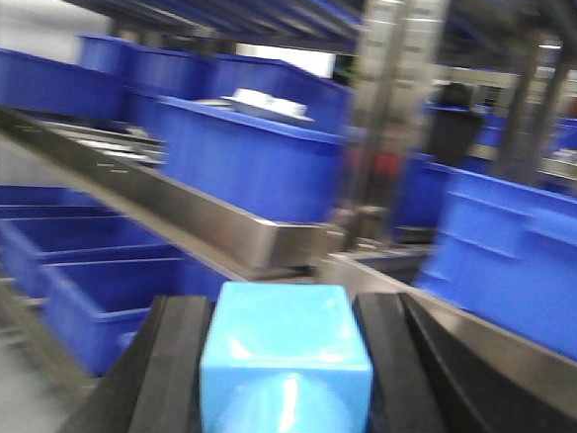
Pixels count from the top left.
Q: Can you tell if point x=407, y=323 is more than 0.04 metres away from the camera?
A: yes
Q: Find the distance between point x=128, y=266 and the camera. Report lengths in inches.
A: Maybe 54.3 inches.
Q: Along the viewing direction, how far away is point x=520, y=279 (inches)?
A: I'd say 21.3 inches.
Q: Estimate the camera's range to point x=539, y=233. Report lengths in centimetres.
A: About 51.4 centimetres from the camera.
